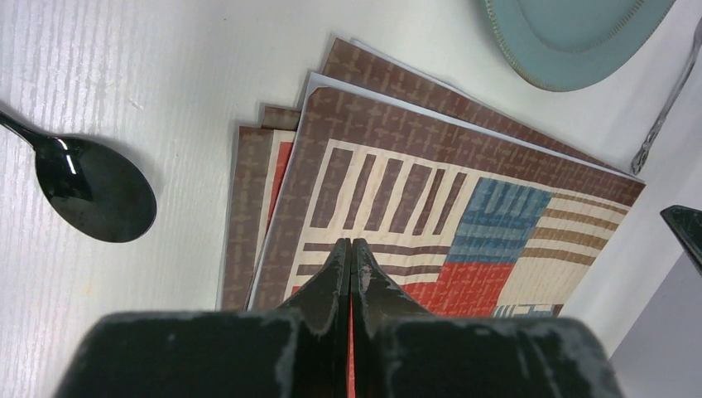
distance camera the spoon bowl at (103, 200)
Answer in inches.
6.5in

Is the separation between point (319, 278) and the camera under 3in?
no

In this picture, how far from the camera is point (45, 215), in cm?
16.7cm

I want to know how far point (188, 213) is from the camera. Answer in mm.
197mm

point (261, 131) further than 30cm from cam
no

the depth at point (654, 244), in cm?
53.3cm

